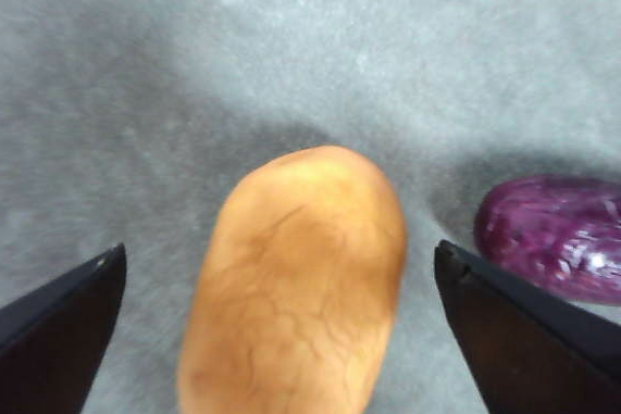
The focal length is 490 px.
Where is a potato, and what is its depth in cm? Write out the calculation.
Location: (295, 289)
Endpoints: (202, 268), (394, 314)
Span in pixels = √((394 − 202)² + (314 − 268)²) = 197 px
Physical span ≈ 5.4 cm
Distance from the camera = focal length × physical span / span in pixels = 490 × 5.4 / 197 = 13.4 cm
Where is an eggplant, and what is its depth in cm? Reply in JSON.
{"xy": [554, 236], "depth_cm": 14.4}
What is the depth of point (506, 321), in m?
0.100
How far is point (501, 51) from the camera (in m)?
0.188
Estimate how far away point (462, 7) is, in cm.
19.2
